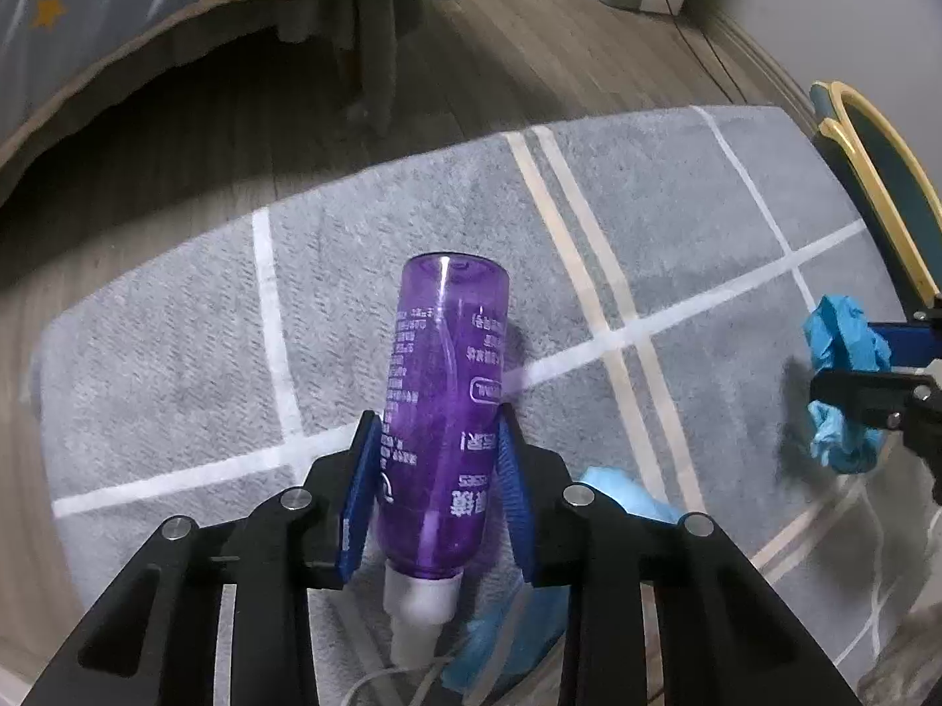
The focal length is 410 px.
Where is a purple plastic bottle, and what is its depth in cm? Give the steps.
Pixel: (444, 374)
Edge pixels: (381, 455), (493, 465)
Size in the image = sqrt((493 - 381)^2 + (465 - 455)^2) = 112 px
Actual size ≈ 3.0 cm
Depth = focal length * actual size / size in the image = 410 * 3.0 / 112 = 11.0 cm
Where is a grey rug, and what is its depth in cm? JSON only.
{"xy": [669, 248], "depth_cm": 15.7}
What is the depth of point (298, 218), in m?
0.157
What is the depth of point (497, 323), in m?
0.110
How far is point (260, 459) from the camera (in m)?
0.127
